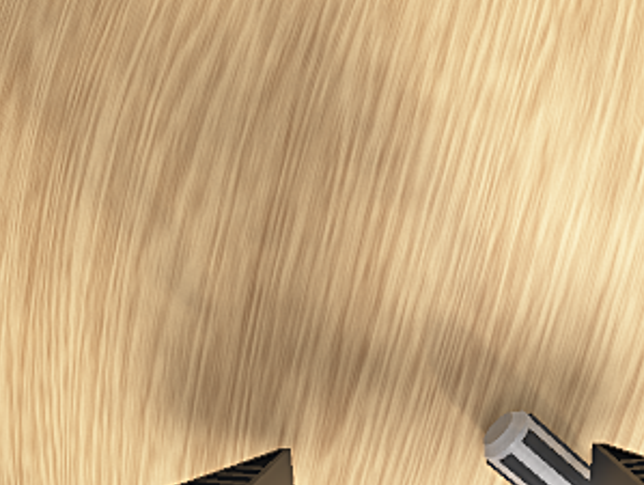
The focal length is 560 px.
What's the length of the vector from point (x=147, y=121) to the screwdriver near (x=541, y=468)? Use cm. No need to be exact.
about 17cm
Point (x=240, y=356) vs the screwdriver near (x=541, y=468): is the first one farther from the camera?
yes
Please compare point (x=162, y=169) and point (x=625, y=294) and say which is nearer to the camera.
point (x=625, y=294)
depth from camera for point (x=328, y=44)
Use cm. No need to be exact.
about 17cm
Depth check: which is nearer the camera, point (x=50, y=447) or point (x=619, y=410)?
point (x=619, y=410)
